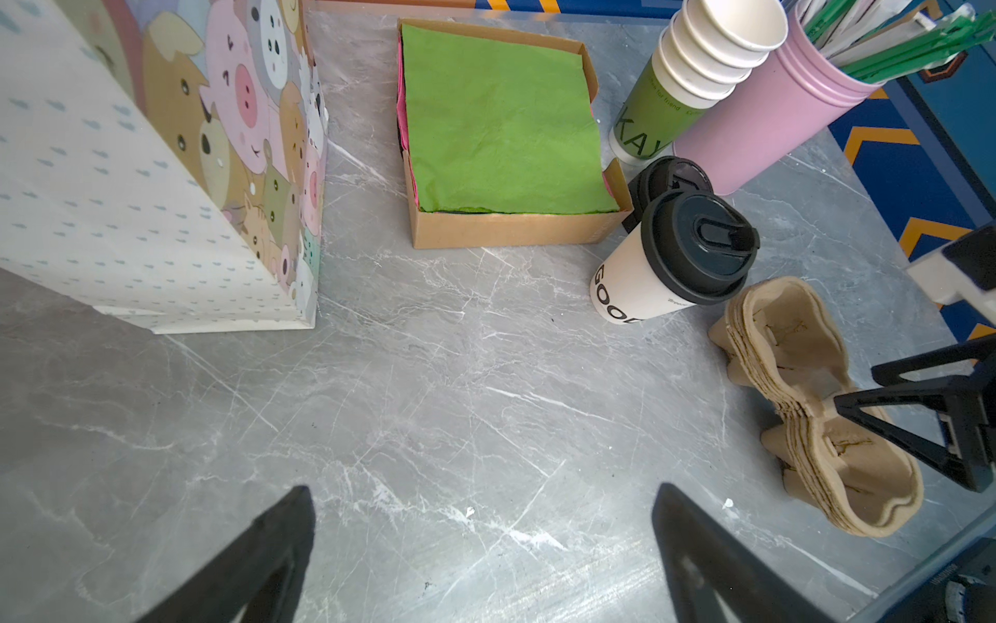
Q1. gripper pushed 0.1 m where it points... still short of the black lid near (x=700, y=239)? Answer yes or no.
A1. Yes

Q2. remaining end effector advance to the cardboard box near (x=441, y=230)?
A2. Around 0.236 m

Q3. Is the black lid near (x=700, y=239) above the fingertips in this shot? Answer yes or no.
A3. Yes

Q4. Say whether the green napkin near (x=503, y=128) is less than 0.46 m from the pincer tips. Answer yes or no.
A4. Yes

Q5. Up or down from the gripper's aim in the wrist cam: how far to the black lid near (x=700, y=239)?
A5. Up 0.015 m

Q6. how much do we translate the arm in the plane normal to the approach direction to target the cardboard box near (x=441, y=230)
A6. Left 0.040 m, then up 0.006 m

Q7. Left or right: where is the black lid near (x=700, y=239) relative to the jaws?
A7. Right

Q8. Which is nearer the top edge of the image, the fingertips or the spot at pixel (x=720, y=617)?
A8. The fingertips

